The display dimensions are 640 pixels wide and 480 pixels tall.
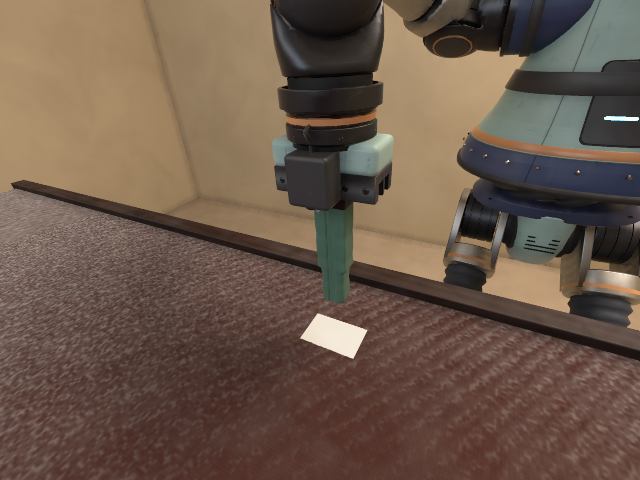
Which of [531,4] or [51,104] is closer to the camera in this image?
[531,4]

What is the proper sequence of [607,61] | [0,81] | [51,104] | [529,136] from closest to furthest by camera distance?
[607,61], [529,136], [0,81], [51,104]

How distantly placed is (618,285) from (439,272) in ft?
3.355

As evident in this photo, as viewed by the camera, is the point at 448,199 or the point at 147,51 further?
the point at 147,51

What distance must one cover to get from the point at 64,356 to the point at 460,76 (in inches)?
65.33

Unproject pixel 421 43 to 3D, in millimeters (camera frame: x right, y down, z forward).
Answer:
(467, -904, 1412)

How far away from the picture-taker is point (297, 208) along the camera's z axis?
7.316 feet

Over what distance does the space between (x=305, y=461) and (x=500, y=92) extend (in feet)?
5.316

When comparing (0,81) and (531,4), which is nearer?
(531,4)

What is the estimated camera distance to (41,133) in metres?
1.664

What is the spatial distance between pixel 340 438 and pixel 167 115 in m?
2.589

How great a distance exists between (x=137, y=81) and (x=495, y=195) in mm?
2321

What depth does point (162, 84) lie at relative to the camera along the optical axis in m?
2.206

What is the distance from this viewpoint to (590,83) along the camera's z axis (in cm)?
40.7

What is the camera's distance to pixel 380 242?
190.8 cm

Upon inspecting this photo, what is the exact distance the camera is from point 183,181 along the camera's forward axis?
99.51 inches

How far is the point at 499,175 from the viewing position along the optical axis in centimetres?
50.5

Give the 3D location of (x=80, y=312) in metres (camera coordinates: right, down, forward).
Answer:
(-0.292, 0.088, 0.374)

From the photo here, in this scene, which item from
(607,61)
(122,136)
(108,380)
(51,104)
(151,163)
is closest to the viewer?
(108,380)

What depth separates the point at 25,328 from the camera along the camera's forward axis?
355 mm

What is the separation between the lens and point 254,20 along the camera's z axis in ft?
5.638

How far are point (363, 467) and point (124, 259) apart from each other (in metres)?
0.438

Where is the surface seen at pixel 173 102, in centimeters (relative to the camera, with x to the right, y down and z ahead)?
(-109.6, -102.9, 229.6)
